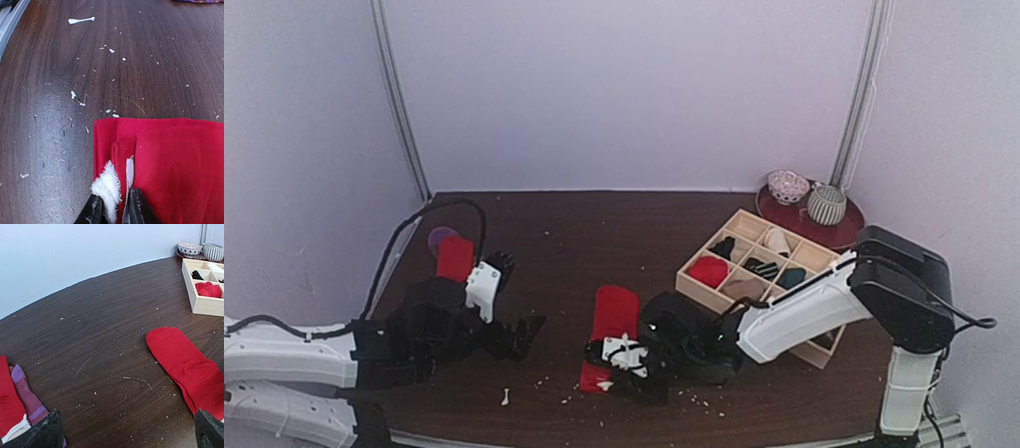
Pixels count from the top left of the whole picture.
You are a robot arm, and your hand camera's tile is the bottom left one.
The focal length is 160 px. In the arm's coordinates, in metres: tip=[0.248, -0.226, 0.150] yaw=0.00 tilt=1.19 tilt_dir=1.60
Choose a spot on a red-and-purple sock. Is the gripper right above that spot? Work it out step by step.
Red-and-purple sock: pixel (29, 397)
Where the gripper would land: (135, 442)
Error right in the picture ≈ -0.194 m
Error up in the picture ≈ 0.058 m
Picture right, in the arm's axes = (cos(yaw), sin(yaw)) = (cos(0.00), sin(0.00)) = (1.000, 0.000)
Picture up, in the arm's axes = (-sin(yaw), cos(yaw)) = (0.000, 1.000)
Move = error right × picture right + error up × picture up = -0.194 × (1.000, 0.000) + 0.058 × (0.000, 1.000) = (-0.194, 0.058) m
Goal = tip + move = (0.248, -0.226) + (-0.194, 0.058) = (0.054, -0.168) m
Distance to move = √((-0.194)² + 0.058²) = 0.202 m
Lined up (within 0.02 m)? 0.202 ≥ 0.02, so no
